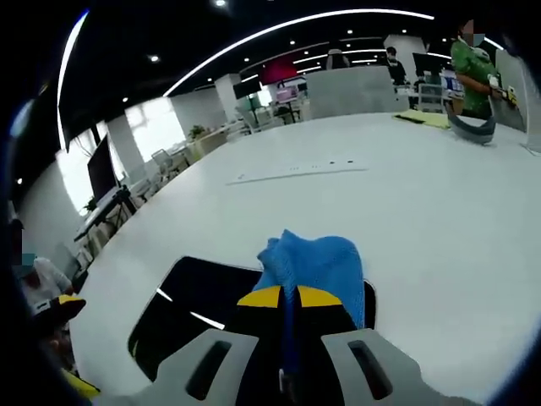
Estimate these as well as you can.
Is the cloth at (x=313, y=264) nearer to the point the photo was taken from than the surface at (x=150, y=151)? yes
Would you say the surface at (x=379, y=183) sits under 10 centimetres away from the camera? no
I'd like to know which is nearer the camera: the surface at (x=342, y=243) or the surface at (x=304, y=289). the surface at (x=304, y=289)
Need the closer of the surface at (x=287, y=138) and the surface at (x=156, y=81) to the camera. the surface at (x=287, y=138)
